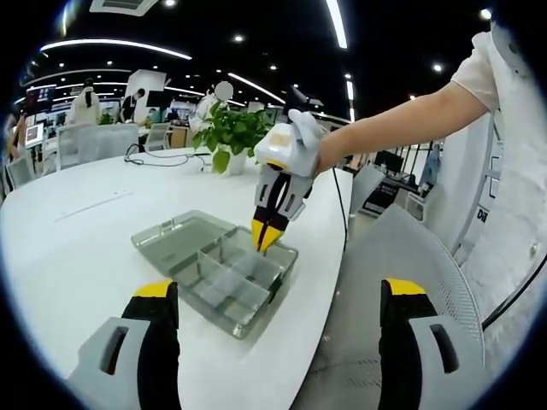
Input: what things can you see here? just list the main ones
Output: white table, clear plastic box, potted plant, grippers with yellow tips, a person's arm, chairs, ceiling lights, people in the background
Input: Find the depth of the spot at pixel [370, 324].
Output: It's 17 cm away.
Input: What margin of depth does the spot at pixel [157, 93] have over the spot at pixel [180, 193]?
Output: Roughly 199 cm.
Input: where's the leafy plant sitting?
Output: it's in a white pot on the white table.
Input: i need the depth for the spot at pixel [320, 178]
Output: It's roughly 109 cm from the lens.
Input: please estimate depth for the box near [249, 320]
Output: Close to 15 cm.
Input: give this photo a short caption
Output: reaching into a clear compartment box with a hand-held gripper
